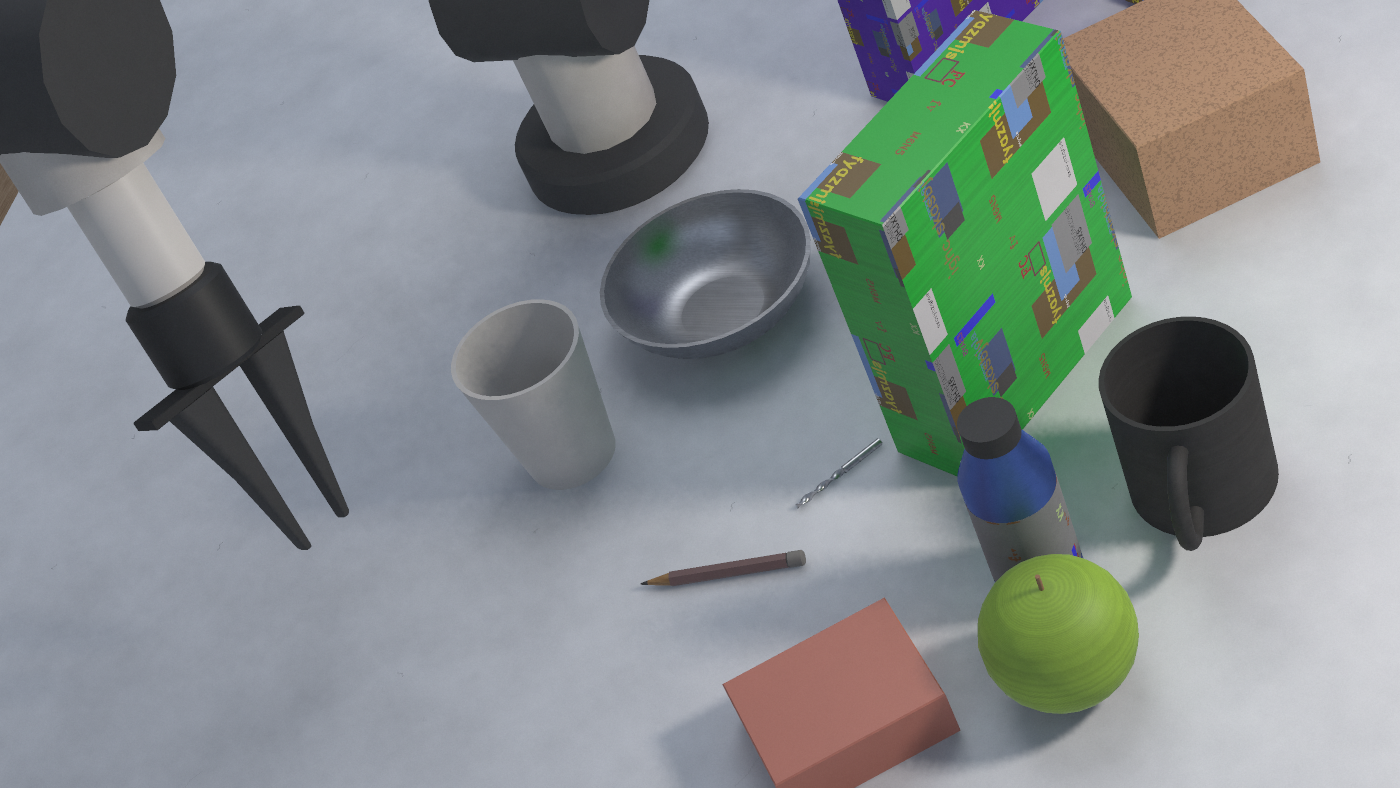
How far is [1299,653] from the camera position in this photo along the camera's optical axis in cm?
111.5

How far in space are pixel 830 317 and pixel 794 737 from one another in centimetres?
33.9

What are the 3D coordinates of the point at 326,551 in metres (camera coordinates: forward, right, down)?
(1.395, -0.233, 0.098)

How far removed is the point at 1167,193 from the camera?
4.339ft

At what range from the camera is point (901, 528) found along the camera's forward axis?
4.117 feet

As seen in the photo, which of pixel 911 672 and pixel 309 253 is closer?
pixel 911 672

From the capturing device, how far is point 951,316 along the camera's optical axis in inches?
46.79

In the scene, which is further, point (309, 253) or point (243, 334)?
point (309, 253)

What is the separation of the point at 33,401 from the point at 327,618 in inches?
14.82

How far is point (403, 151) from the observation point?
1.664 metres

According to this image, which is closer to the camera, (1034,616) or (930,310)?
(1034,616)

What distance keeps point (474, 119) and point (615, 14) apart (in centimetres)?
24.3

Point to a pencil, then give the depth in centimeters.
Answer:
[730,569], 126.5 centimeters

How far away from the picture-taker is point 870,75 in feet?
4.948

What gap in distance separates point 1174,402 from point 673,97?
474mm

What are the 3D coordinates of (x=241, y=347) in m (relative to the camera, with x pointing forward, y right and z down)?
(1.204, -0.247, -0.025)

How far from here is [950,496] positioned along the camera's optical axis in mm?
1259

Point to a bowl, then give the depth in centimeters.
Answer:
(707, 274), 145.0 centimeters

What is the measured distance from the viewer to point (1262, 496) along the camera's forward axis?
3.861ft
